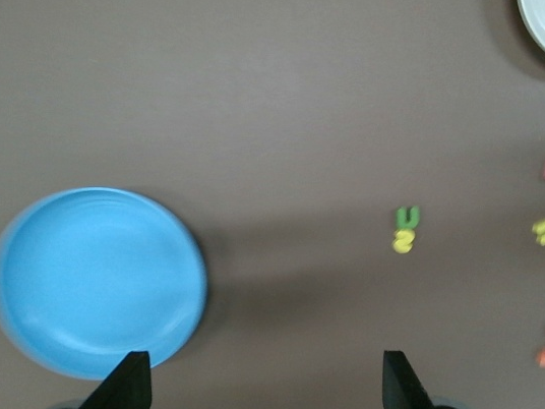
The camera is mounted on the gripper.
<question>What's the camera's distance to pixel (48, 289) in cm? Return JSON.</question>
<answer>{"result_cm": 41.1}</answer>
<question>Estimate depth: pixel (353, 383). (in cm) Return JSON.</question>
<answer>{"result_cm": 45.2}</answer>
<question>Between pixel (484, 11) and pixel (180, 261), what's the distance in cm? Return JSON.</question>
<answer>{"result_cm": 41.5}</answer>
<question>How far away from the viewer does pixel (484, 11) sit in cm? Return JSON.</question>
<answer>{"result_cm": 40.6}</answer>
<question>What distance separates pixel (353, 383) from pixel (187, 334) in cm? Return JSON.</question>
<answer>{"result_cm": 20.2}</answer>
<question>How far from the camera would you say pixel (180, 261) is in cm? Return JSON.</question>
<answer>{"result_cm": 41.3}</answer>
